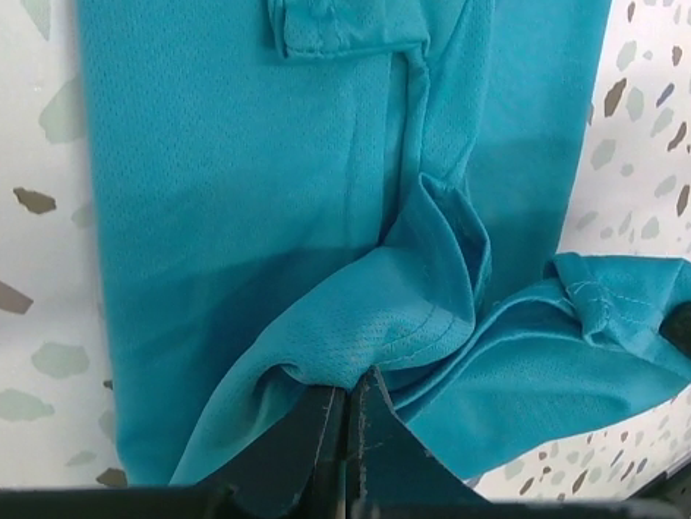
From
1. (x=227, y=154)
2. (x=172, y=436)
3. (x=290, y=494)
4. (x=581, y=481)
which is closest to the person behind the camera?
(x=290, y=494)

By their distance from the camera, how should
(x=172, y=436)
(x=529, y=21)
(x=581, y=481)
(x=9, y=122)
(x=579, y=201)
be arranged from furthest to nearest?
(x=581, y=481) > (x=579, y=201) > (x=529, y=21) > (x=172, y=436) > (x=9, y=122)

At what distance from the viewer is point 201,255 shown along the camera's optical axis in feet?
0.592

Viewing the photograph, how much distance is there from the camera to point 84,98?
15.6 cm

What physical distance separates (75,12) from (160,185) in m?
0.047

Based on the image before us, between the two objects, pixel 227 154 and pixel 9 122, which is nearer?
pixel 9 122

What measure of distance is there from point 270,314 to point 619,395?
0.131 m

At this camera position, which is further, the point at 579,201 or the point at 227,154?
the point at 579,201

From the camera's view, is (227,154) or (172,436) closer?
(227,154)

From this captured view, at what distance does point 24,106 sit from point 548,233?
0.704 ft

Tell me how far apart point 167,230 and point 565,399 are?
0.152 m

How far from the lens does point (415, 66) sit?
0.190 metres

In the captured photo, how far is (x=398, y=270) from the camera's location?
0.590 feet

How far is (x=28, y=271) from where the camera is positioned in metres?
0.163

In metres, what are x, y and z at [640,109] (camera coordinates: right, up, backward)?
(0.154, 0.078, -0.288)

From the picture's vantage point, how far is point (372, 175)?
199mm

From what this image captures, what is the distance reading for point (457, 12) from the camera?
0.185 meters

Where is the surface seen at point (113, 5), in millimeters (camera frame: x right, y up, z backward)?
(-58, 64, -148)

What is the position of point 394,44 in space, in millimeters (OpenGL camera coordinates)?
(15, 67, -178)

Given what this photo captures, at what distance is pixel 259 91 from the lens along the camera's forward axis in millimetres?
174

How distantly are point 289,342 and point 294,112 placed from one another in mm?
79

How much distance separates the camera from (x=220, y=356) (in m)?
0.196

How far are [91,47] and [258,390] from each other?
96mm
